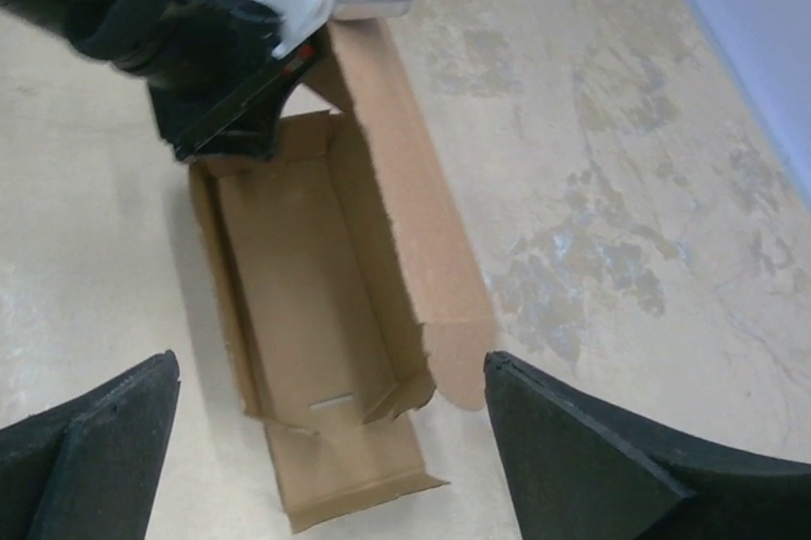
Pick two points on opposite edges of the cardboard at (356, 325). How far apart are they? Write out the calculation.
Physical size ≈ 25.1 cm
Endpoints: (287, 118), (412, 493)
Size in pixels = √((412 − 287)² + (493 − 118)²) = 395 px
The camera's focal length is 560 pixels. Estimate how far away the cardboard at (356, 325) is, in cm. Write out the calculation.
Depth = focal length × physical size / size in pixels = 560 × 25.1 / 395 = 35.6 cm
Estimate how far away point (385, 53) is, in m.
0.262
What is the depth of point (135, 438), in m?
0.114
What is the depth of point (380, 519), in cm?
33.3
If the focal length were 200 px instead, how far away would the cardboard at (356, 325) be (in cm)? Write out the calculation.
Depth = focal length × physical size / size in pixels = 200 × 25.1 / 395 = 12.7 cm
